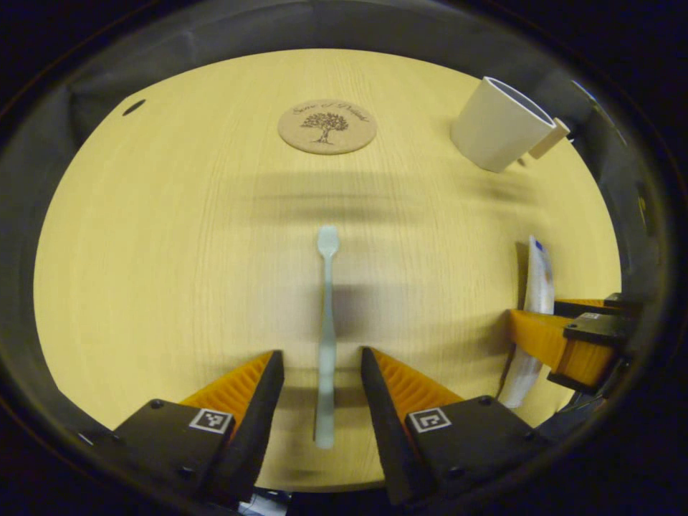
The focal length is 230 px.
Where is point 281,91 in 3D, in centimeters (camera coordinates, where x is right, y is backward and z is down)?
(-6.9, -19.8, -23.4)

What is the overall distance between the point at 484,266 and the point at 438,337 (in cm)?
7.6

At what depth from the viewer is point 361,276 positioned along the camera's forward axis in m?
0.153

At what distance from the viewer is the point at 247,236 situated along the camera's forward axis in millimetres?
152

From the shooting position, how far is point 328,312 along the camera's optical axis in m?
0.144

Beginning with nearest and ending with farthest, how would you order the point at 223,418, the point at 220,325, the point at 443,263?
1. the point at 223,418
2. the point at 220,325
3. the point at 443,263

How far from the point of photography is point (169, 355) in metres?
0.124

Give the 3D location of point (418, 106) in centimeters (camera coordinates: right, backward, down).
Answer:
(10.0, -21.1, -21.3)

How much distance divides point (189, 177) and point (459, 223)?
0.792 ft

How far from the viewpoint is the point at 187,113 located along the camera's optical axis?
0.183 metres

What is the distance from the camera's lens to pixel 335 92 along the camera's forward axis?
0.202 meters

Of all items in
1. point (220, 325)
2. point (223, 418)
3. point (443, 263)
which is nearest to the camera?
point (223, 418)

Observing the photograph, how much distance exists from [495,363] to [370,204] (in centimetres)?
18.9

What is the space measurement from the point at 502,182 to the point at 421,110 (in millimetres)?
135

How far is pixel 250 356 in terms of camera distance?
0.133 meters

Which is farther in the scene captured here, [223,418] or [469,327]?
[469,327]

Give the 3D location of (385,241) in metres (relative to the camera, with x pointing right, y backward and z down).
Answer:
(0.030, -0.160, -0.013)

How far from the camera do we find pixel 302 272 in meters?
0.150

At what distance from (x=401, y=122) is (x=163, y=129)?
0.964ft

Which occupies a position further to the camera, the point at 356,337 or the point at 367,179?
the point at 367,179

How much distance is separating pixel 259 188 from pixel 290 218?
0.042m

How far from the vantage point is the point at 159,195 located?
0.504 ft
